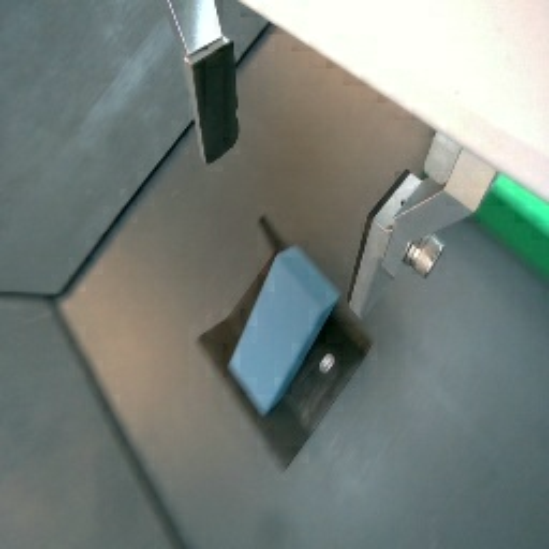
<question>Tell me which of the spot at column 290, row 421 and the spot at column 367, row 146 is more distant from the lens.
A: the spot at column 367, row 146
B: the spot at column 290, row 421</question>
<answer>A</answer>
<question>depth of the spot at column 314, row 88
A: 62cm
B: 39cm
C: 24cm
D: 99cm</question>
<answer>B</answer>
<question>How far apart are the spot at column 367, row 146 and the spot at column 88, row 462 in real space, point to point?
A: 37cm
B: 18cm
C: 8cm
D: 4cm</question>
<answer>A</answer>
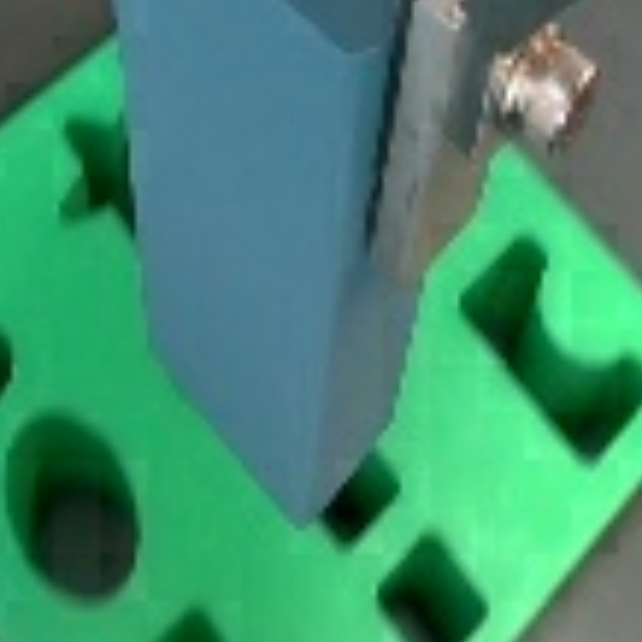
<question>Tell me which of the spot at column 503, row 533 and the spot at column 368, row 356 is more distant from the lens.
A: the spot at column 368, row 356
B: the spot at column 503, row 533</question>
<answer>B</answer>
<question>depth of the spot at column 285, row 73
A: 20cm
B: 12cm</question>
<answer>B</answer>
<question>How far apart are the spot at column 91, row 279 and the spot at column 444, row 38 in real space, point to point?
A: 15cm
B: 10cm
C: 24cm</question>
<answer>C</answer>
